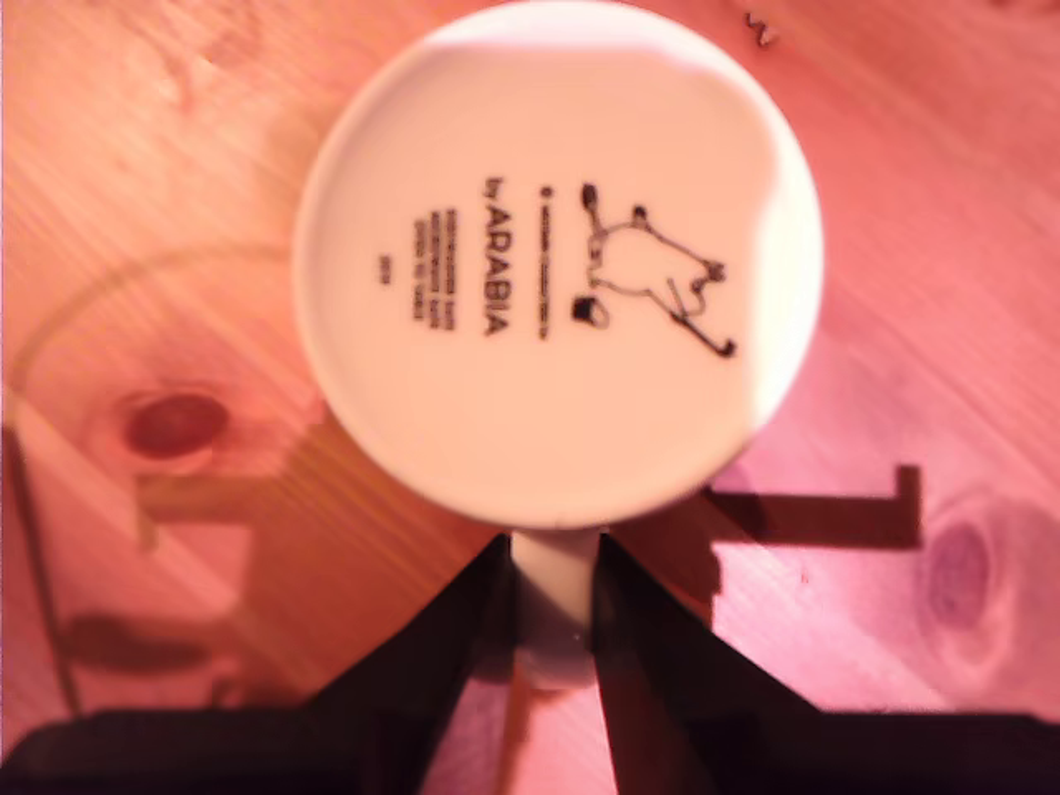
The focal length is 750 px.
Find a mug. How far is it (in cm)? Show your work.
Location: (560, 240)
Edges: (386, 469), (729, 58)
Apparent span = √((729 − 386)² + (469 − 58)²) = 535 px
Real span ≈ 6.8 cm
Depth = focal length × real span / apparent span = 750 × 6.8 / 535 = 9.5 cm
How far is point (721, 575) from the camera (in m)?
0.177
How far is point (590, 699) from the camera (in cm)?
18.0
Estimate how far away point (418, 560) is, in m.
0.184
